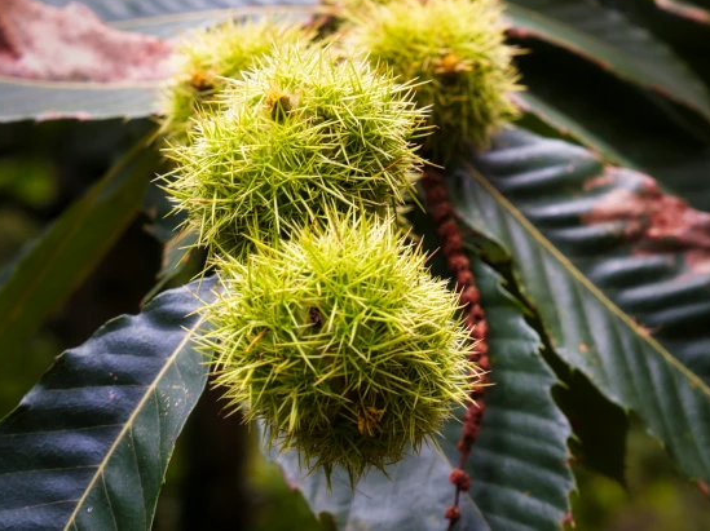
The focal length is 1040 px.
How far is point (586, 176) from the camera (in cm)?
30.8
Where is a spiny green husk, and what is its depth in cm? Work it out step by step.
Pixel: (339, 345)
Edge pixels: (220, 270), (450, 412)
Size in the image = √((450 - 220)² + (412 - 270)²) = 270 px
Real size ≈ 5.8 cm
Depth = focal length × real size / size in the image = 1040 × 5.8 / 270 = 22.3 cm
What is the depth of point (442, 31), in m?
0.28
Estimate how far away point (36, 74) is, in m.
0.31
